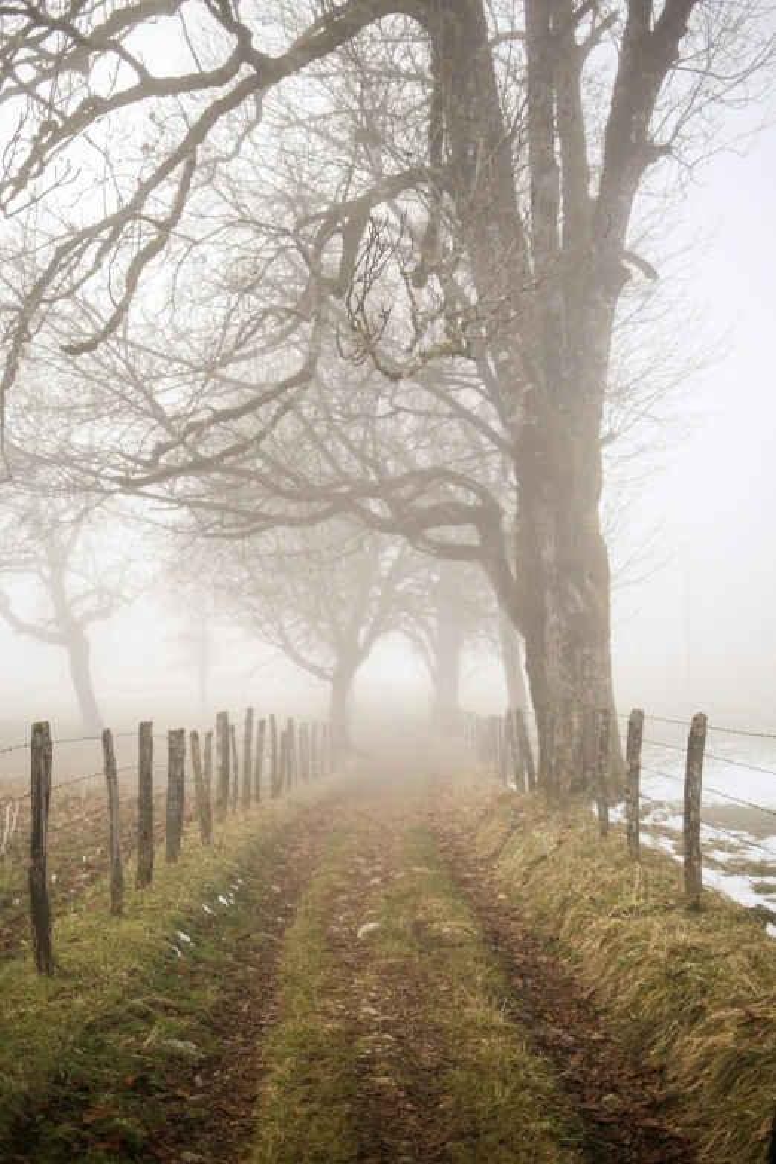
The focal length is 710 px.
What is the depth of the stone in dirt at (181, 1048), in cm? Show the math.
Opposite edges: (159, 1041), (202, 1052)
Physical size ≈ 29.8 cm
Size in pixels = √((202 − 159)² + (1052 − 1041)²) = 44 px
Distance = focal length × physical size / size in pixels = 710 × 29.8 / 44 = 480.9 cm
